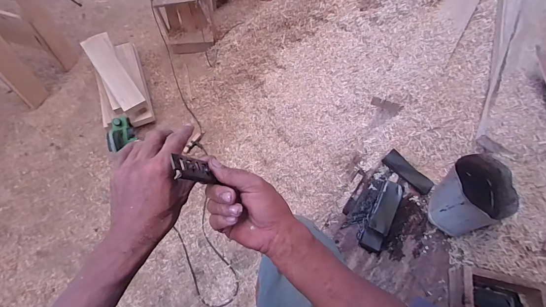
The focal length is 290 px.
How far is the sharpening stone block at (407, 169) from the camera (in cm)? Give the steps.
Edge pixels: (386, 154), (429, 191)
True span: about 17.0 cm
Span in pixels = sqrt((429 - 386)^2 + (191 - 154)^2) = 57 px
Distance = focal length * true span / span in pixels = 290 * 17.0 / 57 = 86.5 cm
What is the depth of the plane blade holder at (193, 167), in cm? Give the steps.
Edge pixels: (171, 154), (220, 183)
True span: about 7.1 cm
Span in pixels = sqrt((220 - 171)^2 + (183 - 154)^2) = 57 px
Distance = focal length * true span / span in pixels = 290 * 7.1 / 57 = 36.1 cm
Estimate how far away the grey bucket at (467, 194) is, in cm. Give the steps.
Edge pixels: (428, 201), (518, 200)
True span: about 23.9 cm
Span in pixels = sqrt((518 - 428)^2 + (201 - 200)^2) = 90 px
Distance = focal length * true span / span in pixels = 290 * 23.9 / 90 = 77.0 cm
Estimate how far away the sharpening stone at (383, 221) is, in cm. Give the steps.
Edge pixels: (394, 182), (365, 249)
True span: about 20.2 cm
Span in pixels = sqrt((394 - 365)^2 + (249 - 182)^2) = 73 px
Distance = focal length * true span / span in pixels = 290 * 20.2 / 73 = 80.2 cm
